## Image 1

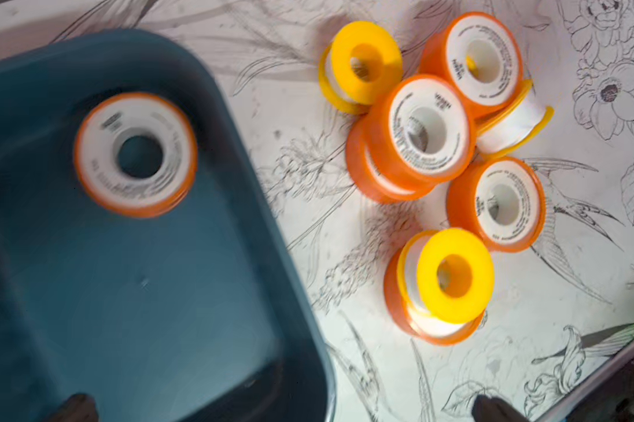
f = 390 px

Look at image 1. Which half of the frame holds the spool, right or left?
Left.
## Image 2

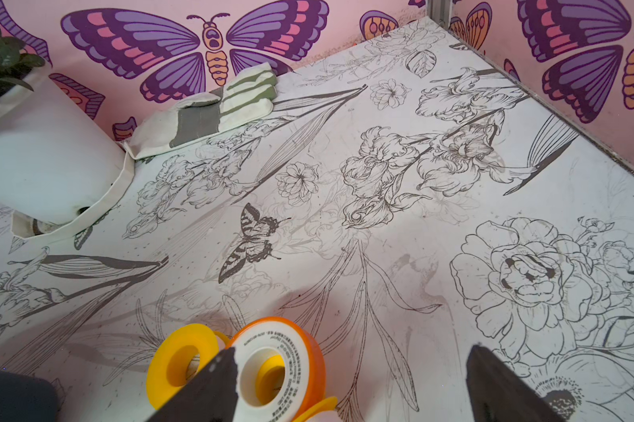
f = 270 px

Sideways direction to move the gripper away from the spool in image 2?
Right.
